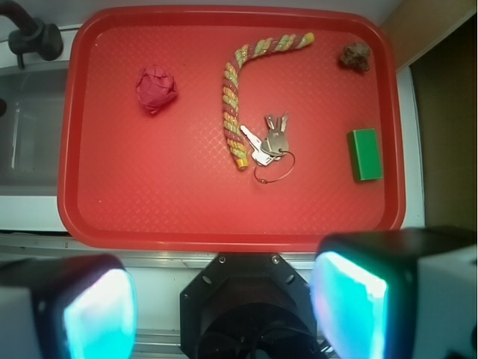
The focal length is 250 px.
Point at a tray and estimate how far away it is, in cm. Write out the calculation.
Position in the image: (148, 182)
Opposite edges: (63, 126), (399, 131)
Size in the image = sqrt((399 - 63)^2 + (131 - 126)^2) = 336 px
Real size ≈ 40.7 cm
Distance from the camera = focal length * real size / size in the image = 250 * 40.7 / 336 = 30.3 cm
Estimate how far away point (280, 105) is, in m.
0.302
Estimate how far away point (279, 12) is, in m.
0.302
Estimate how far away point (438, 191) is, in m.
0.284
